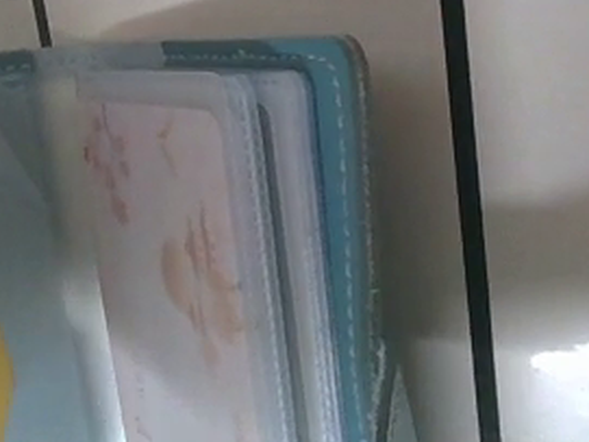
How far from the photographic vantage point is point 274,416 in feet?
0.452

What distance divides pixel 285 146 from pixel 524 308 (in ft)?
0.147

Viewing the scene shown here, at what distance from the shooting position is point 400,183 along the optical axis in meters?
0.140

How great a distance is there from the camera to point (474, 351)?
0.140 meters

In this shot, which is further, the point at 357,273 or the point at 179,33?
the point at 179,33

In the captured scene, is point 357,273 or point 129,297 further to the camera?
point 129,297

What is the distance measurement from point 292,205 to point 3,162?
0.078 m

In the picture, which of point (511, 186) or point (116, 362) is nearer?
point (511, 186)

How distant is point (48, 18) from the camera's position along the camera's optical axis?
18.6 cm

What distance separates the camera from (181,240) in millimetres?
146

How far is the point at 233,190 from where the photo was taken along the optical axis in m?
0.132

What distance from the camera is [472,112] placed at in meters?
0.128

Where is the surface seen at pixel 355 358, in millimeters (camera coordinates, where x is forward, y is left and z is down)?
(129, -9, 20)

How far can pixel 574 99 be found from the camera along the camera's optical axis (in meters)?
0.118

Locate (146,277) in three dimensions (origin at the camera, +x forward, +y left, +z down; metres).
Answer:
(0.158, 0.026, 0.010)

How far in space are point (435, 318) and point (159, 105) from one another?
0.188ft

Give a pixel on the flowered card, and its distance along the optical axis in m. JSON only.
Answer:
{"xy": [177, 288], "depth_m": 0.151}
